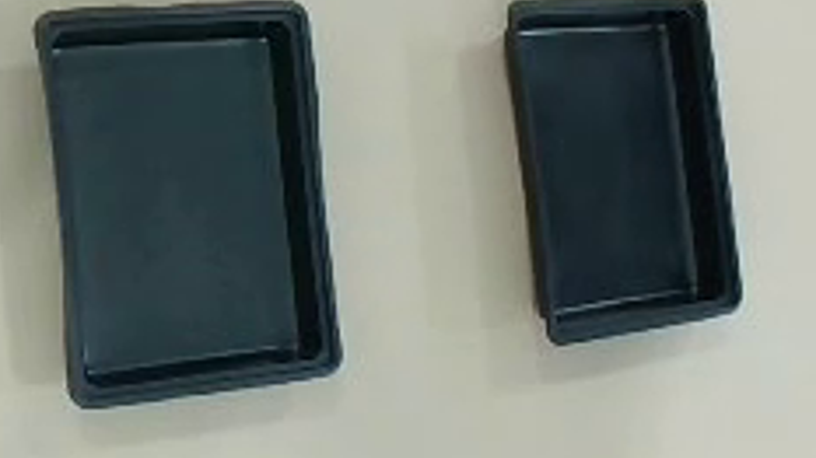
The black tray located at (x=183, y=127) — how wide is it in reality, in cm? 13.0
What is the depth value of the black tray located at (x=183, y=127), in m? 0.632
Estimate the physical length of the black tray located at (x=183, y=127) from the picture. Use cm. 18.8
